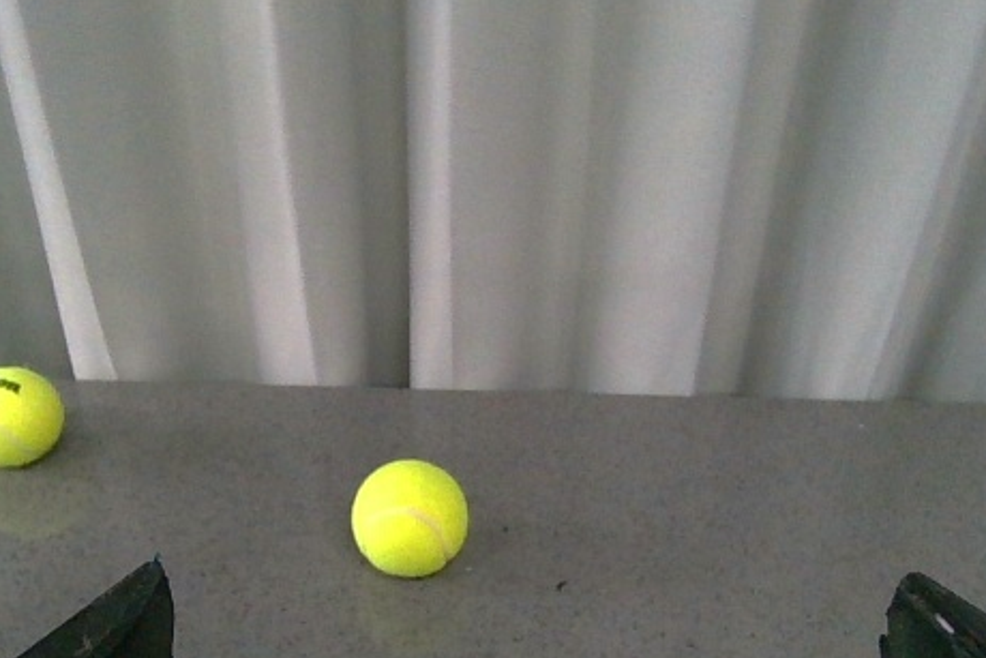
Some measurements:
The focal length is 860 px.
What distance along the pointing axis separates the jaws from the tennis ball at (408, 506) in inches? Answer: 12.0 inches
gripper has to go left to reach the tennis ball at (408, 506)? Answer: yep
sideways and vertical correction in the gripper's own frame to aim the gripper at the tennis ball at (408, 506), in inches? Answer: left: 1.2 inches; down: 8.6 inches
